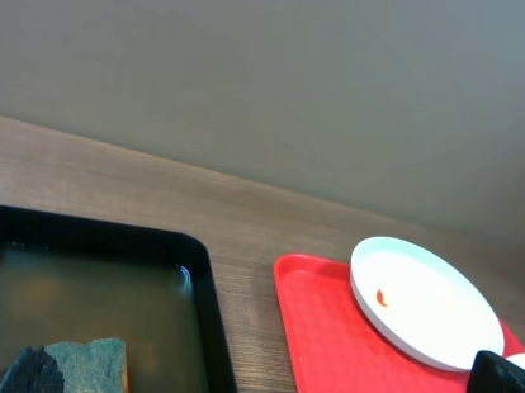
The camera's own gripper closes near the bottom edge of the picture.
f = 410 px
How much approach distance remains between the fingertips and the black tray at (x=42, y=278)?
Options: 7.8 inches | 3.5 inches | 2.4 inches | 5.2 inches
=> 7.8 inches
tool tip to the plate at (x=425, y=306), distance please
Options: 16.6 inches | 34.0 inches | 69.6 inches
=> 16.6 inches
The black tray is on the left or the right of the end effector?
Options: left | right
=> left
